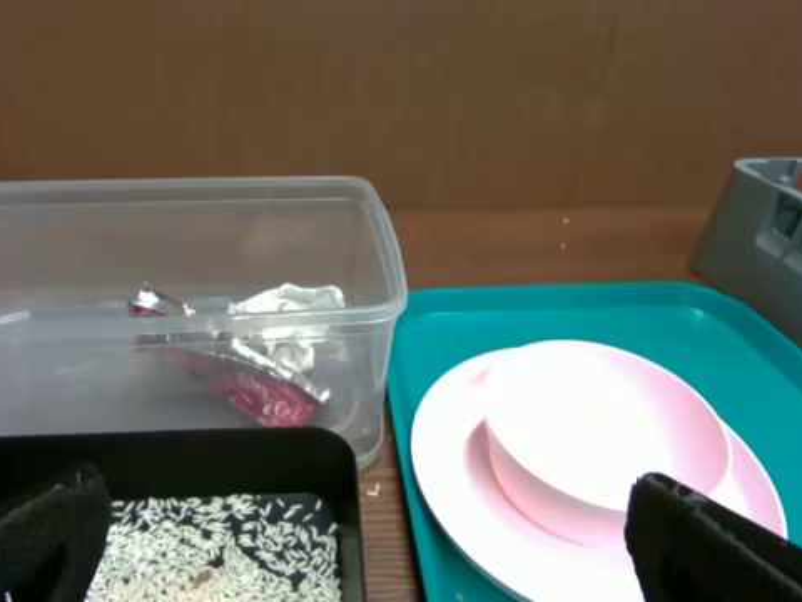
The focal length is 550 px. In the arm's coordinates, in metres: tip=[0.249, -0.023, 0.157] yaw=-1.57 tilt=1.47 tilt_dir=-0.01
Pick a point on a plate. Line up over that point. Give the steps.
Plate: at (538, 566)
Going straight down, the gripper lands: below the picture
Offset right in the picture ≈ 0.084 m
Offset up in the picture ≈ 0.081 m
Picture right, in the arm's axes = (cos(yaw), sin(yaw)) = (cos(-1.57), sin(-1.57)) = (0.001, -1.000)
Picture up, in the arm's axes = (-sin(yaw), cos(yaw)) = (1.000, 0.001)
Move = offset right * picture right + offset up * picture up = 0.084 * (0.001, -1.000) + 0.081 * (1.000, 0.001) = (0.081, -0.084) m
Target = tip + move = (0.249, -0.023) + (0.081, -0.084) = (0.330, -0.107) m
Distance to move = sqrt(0.081^2 + (-0.084)^2) = 0.117 m
Lined up already (within 0.02 m)? 0.117 >= 0.02, so no
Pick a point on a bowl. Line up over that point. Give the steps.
Bowl: at (597, 420)
Going straight down, the gripper lands: below the picture
Offset right in the picture ≈ 0.143 m
Offset up in the picture ≈ 0.174 m
Picture right, in the arm's axes = (cos(yaw), sin(yaw)) = (cos(-1.57), sin(-1.57)) = (0.001, -1.000)
Picture up, in the arm's axes = (-sin(yaw), cos(yaw)) = (1.000, 0.001)
Move = offset right * picture right + offset up * picture up = 0.143 * (0.001, -1.000) + 0.174 * (1.000, 0.001) = (0.174, -0.143) m
Target = tip + move = (0.249, -0.023) + (0.174, -0.143) = (0.423, -0.166) m
Distance to move = sqrt(0.174^2 + (-0.143)^2) = 0.225 m
Lined up already (within 0.02 m)? 0.225 >= 0.02, so no
